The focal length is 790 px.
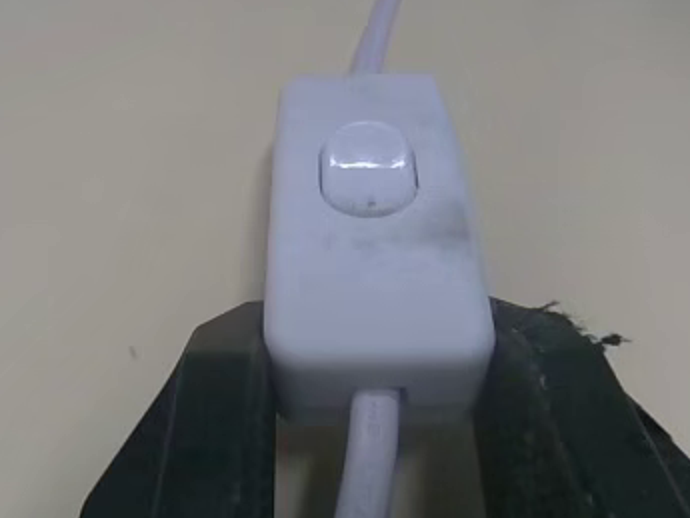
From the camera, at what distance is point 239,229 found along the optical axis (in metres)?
0.125

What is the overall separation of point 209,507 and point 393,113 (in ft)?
0.202

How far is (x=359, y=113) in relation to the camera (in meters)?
0.106

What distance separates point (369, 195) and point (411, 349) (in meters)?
0.022

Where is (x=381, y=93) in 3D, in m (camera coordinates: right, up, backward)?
(0.005, 0.023, -0.110)

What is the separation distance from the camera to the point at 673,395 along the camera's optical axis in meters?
0.109

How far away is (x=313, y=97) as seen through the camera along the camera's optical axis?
0.109m

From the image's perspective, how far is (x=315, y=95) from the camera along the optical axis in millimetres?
109

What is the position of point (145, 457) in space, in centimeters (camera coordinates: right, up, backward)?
(-1.7, -1.7, -6.7)

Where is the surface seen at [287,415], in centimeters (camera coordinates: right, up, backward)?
(-0.6, -1.7, -8.7)

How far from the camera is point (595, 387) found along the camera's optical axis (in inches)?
2.84

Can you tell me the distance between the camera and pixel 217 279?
120 millimetres

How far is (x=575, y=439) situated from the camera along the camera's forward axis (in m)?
0.067

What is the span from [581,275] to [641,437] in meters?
0.056

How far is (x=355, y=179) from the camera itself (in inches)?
3.72
